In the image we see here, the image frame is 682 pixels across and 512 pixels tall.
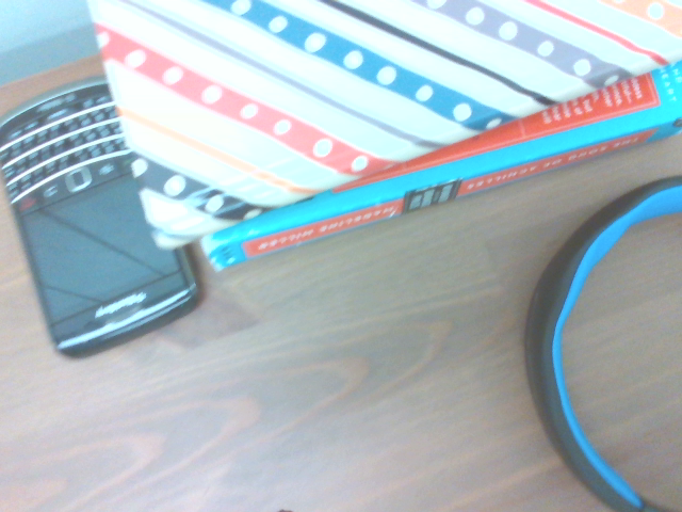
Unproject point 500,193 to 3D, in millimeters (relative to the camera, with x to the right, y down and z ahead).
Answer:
(65, -23, 268)

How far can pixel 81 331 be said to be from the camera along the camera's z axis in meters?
0.254

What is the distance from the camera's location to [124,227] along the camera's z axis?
0.261 metres

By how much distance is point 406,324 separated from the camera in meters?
0.264

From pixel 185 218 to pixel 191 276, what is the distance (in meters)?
0.070

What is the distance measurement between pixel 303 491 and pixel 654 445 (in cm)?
14.0

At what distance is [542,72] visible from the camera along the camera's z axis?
206 mm

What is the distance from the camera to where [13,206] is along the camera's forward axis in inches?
10.46

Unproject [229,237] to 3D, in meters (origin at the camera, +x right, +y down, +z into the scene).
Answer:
(-0.040, -0.005, 0.230)

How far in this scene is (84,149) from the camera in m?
0.267

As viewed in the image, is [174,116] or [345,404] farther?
[345,404]

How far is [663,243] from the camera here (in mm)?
269

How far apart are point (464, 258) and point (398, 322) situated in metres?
0.038

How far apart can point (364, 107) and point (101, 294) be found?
0.132m

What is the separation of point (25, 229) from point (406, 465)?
179 mm

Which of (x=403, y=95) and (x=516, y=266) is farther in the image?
(x=516, y=266)

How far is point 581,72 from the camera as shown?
20.7cm

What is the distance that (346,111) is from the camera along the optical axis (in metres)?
0.199

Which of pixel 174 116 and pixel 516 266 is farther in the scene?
pixel 516 266

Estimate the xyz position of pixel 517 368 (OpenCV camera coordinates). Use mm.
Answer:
(71, 48, 262)

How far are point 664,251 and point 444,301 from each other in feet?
0.305
